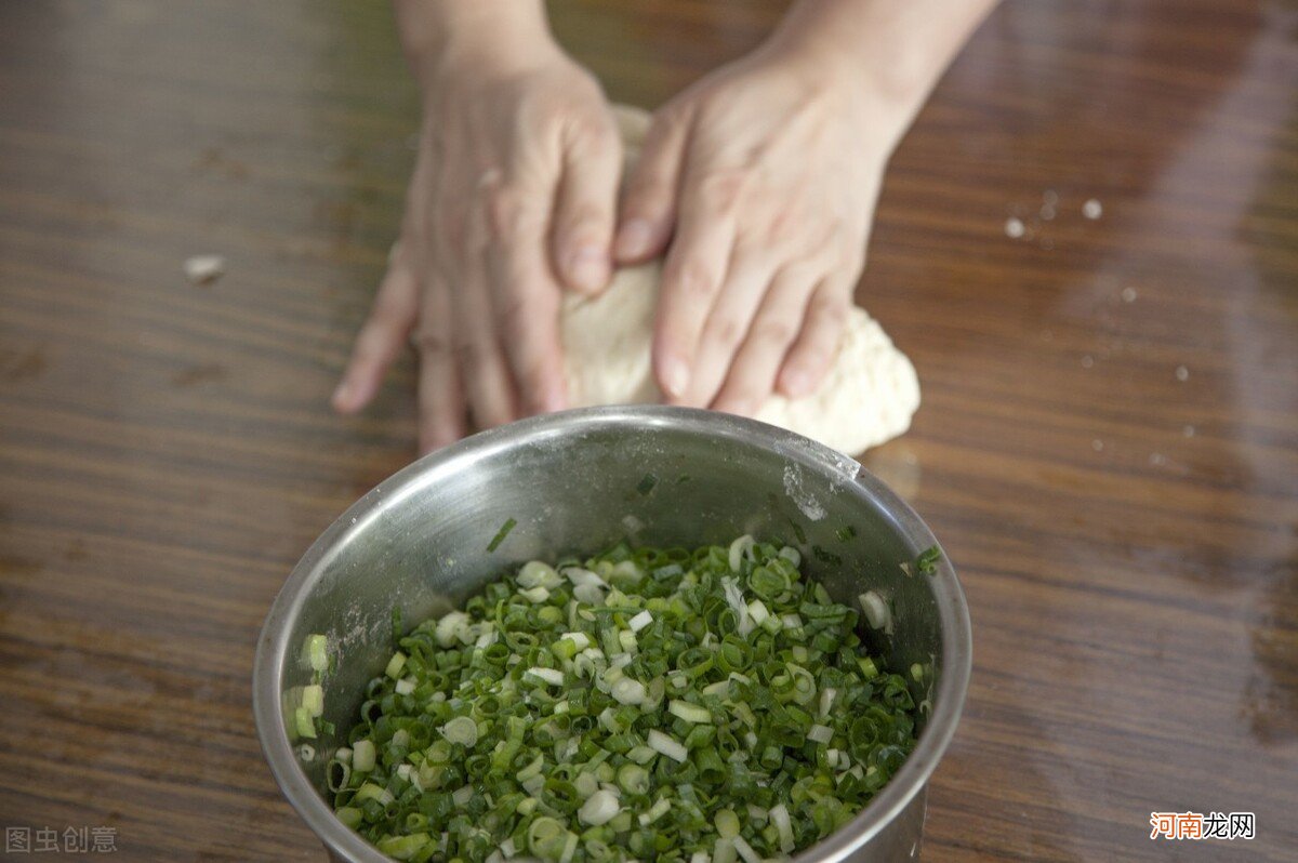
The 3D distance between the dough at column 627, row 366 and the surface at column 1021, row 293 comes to 20 cm.
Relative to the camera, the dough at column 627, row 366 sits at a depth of 83 cm.
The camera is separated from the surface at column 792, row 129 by 87 cm.
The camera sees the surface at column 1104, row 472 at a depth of 83 cm.
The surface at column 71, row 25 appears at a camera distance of 114 cm.
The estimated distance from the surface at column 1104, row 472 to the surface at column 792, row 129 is 20 cm.
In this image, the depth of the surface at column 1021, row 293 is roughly 91 cm.
